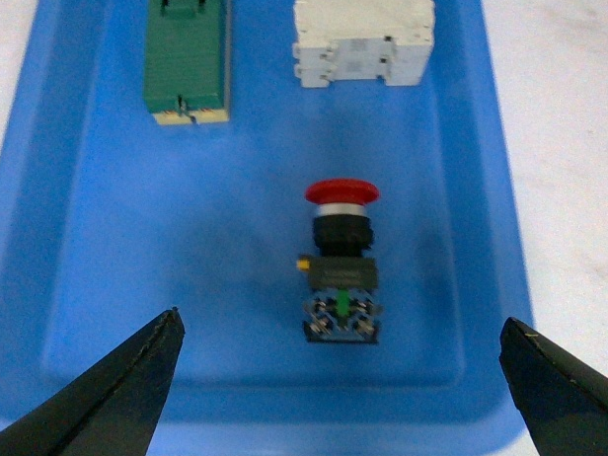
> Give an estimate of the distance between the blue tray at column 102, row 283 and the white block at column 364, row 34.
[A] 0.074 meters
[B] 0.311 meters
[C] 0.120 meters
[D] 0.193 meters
[D] 0.193 meters
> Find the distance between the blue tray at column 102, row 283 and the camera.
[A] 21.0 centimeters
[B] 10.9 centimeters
[A] 21.0 centimeters
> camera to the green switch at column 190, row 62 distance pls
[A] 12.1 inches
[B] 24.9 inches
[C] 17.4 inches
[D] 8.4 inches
[D] 8.4 inches
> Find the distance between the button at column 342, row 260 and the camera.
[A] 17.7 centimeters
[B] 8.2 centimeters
[A] 17.7 centimeters
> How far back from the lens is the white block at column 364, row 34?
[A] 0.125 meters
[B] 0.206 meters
[B] 0.206 meters
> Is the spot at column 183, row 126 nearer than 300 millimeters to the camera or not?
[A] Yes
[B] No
[A] Yes
